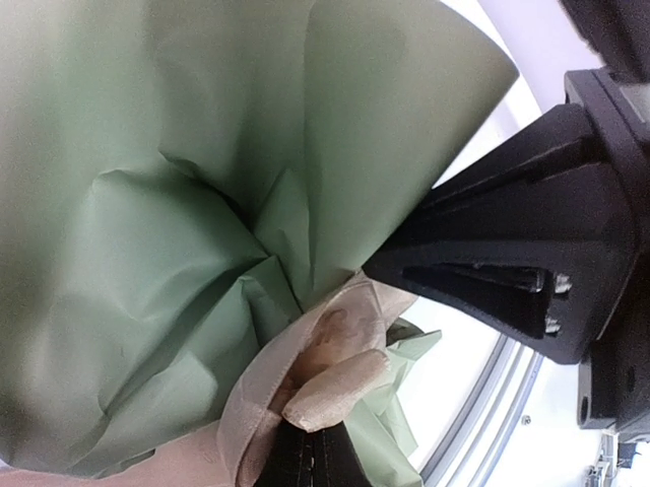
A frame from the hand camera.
Question: So how far away from us is pixel <313, 26> in this picture, in meters? Round it. Number only.
Answer: 0.09

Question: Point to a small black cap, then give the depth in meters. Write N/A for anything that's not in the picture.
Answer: N/A

Question: At which pixel can you see a ribbon, and how far away, in meters? Write N/A for anything that's not in the picture.
Answer: <341, 380>, 0.08 meters

